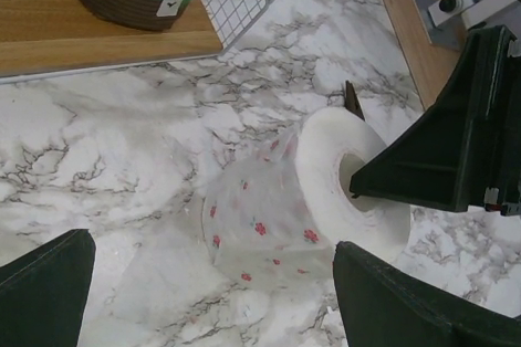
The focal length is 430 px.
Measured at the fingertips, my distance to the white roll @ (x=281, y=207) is 5 inches.
